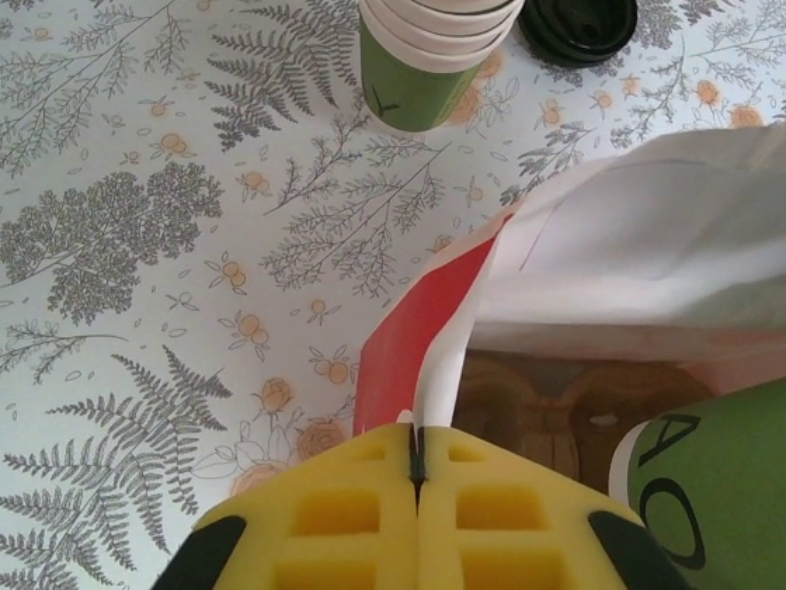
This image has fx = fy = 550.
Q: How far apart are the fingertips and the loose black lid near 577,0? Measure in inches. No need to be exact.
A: 16 in
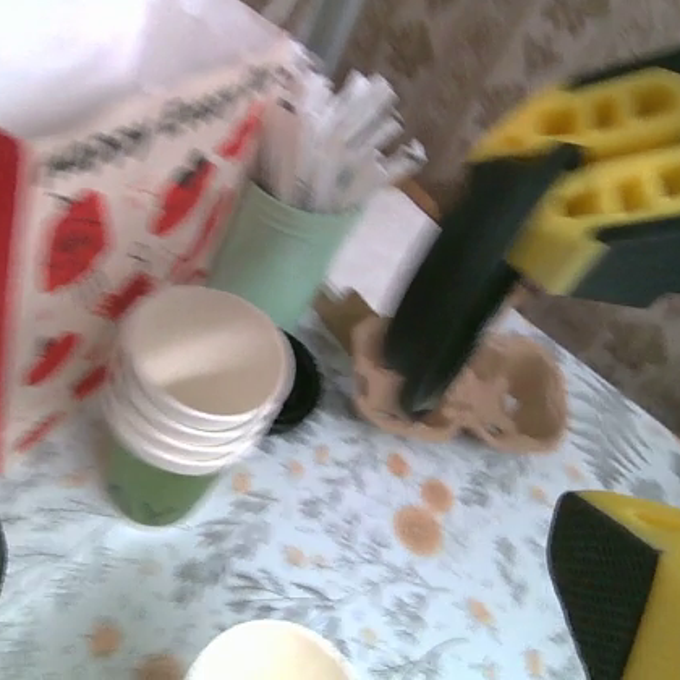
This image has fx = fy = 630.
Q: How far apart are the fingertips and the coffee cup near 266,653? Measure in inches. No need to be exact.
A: 9 in
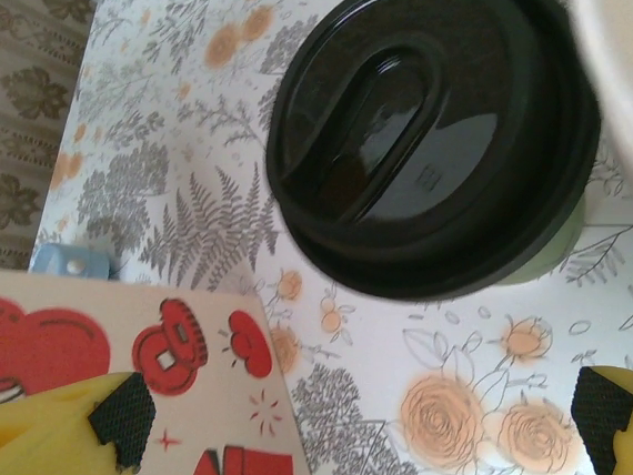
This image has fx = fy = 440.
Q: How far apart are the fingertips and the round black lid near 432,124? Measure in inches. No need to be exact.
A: 2 in
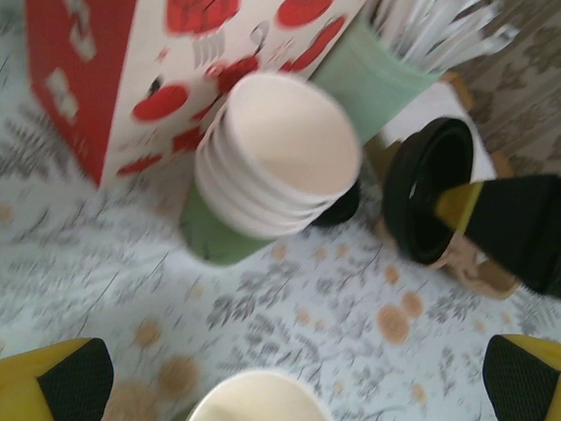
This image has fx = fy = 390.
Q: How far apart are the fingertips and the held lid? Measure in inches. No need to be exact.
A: 8 in
